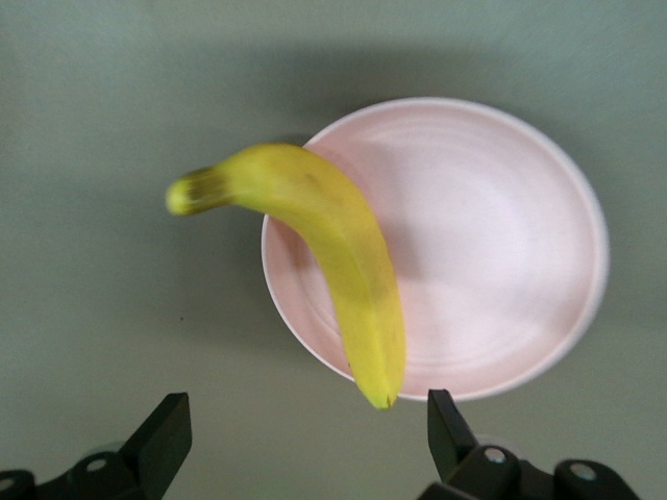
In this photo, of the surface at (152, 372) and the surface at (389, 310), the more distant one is the surface at (152, 372).
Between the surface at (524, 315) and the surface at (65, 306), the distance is 15.4 in.
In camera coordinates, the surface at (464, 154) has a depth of 9.1 in.
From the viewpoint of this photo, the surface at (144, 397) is 15.7 in away.
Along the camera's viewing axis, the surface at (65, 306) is 14.7 in out.
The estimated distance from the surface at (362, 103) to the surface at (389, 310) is 5.0 in.
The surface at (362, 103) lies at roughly 9.4 in from the camera.
